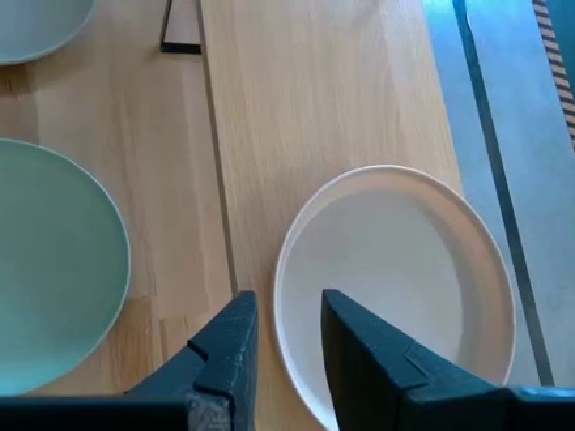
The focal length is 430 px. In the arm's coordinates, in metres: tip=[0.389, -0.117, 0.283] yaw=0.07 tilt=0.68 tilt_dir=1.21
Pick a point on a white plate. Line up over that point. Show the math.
White plate: at (400, 287)
Going straight down, the gripper lands at: (158, 330)
Gap right in the picture ≈ 0.149 m
Gap up in the picture ≈ 0.029 m
Picture right, in the arm's axes = (cos(yaw), sin(yaw)) = (cos(0.07), sin(0.07)) = (0.998, 0.070)
Picture up, in the arm's axes = (-sin(yaw), cos(yaw)) = (-0.070, 0.998)
Move = gap right × picture right + gap up × picture up = 0.149 × (0.998, 0.070) + 0.029 × (-0.070, 0.998) = (0.147, 0.039) m
New position = tip + move = (0.389, -0.117) + (0.147, 0.039) = (0.536, -0.078) m
Length of the move = √(0.147² + 0.039²) = 0.152 m
Lined up before moving (within 0.02 m)? 0.152 ≥ 0.02, so no
